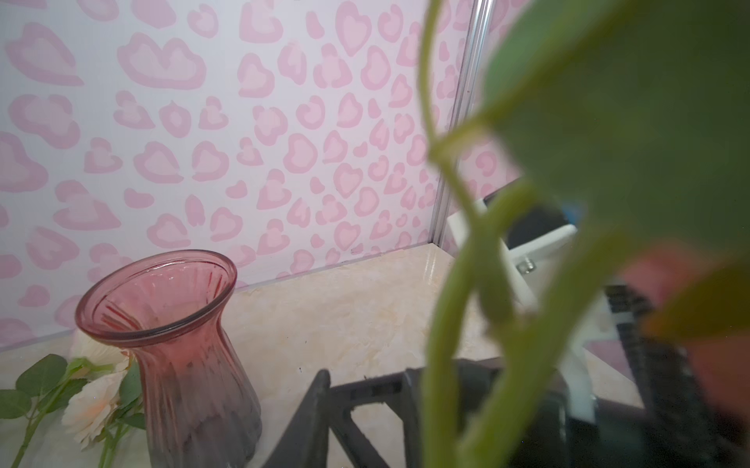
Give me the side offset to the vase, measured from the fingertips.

Left: 17.5 centimetres

